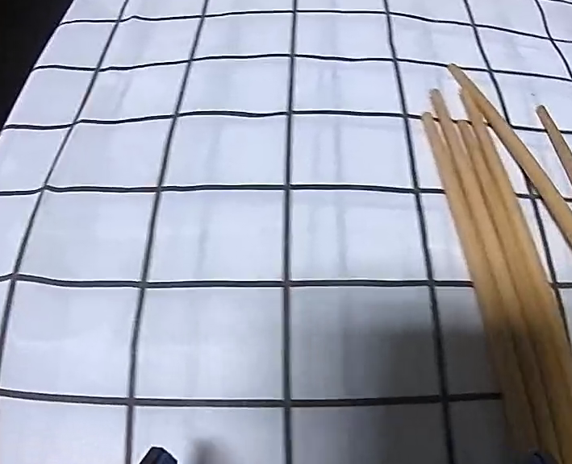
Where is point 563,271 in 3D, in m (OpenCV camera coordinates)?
(0.100, 0.011, 0.160)

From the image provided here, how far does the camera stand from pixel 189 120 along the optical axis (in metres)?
0.20

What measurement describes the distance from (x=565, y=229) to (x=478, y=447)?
92 millimetres

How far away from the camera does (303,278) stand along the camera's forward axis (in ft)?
0.53

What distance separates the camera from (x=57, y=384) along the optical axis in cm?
14.0

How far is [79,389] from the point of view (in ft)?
0.46

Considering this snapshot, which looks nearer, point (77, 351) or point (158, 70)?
point (77, 351)

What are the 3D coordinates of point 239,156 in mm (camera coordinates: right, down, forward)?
(-18, -29, 190)

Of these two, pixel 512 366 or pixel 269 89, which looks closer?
pixel 512 366

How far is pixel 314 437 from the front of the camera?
0.435ft

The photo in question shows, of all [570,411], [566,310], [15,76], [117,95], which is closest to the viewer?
[570,411]

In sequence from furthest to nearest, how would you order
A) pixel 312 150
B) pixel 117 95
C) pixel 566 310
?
pixel 117 95
pixel 312 150
pixel 566 310

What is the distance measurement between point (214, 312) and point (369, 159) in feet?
0.27

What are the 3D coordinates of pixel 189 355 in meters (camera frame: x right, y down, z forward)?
(-0.030, 0.037, 0.147)

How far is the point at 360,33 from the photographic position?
23.3cm

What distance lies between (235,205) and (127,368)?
0.07 m

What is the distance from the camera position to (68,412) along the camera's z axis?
0.14 meters

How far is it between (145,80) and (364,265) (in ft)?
0.45

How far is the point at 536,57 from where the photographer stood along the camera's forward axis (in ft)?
0.75

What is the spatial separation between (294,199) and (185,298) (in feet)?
0.17

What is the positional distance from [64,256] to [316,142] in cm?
10.4

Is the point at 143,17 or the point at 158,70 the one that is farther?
the point at 143,17

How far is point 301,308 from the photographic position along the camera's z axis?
15.5 cm
